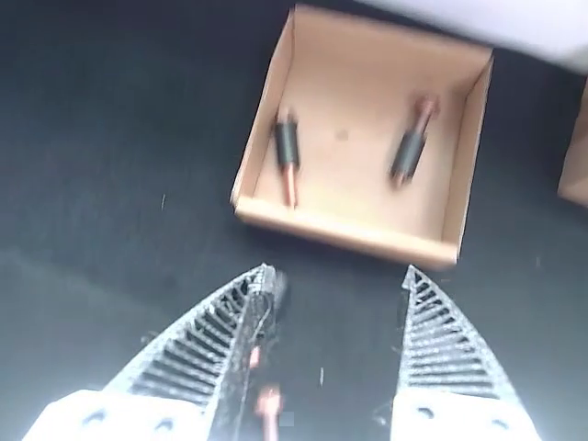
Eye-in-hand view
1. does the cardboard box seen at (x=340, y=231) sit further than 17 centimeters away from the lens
Yes.
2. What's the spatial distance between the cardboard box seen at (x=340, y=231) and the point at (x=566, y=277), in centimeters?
17.9 centimeters.
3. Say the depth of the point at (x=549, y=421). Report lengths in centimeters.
28.9 centimeters.
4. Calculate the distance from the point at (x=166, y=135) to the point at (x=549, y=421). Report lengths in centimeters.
35.8 centimeters.
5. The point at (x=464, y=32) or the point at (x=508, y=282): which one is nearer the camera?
The point at (x=508, y=282).
